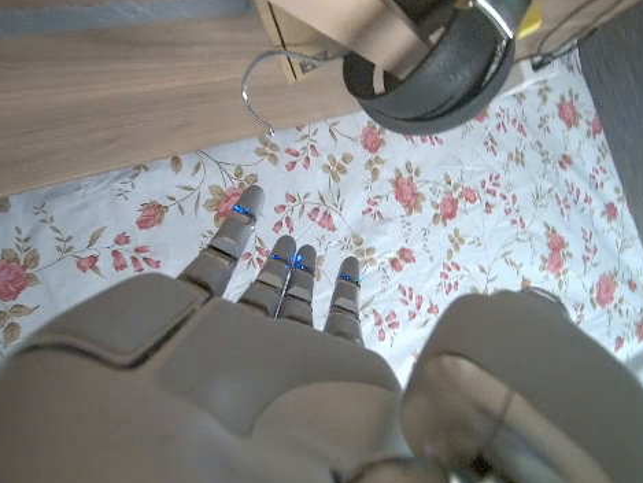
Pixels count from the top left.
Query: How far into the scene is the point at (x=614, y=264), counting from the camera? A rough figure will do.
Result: 34 inches.
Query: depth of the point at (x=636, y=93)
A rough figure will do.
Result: 63 inches.
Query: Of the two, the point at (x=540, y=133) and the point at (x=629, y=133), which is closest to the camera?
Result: The point at (x=540, y=133).
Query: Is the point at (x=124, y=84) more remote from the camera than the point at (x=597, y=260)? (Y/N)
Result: N.
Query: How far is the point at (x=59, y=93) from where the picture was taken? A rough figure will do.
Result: 10 inches.
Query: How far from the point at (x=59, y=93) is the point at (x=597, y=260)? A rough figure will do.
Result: 44 inches.
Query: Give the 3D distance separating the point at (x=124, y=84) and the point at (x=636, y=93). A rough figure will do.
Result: 89 inches.
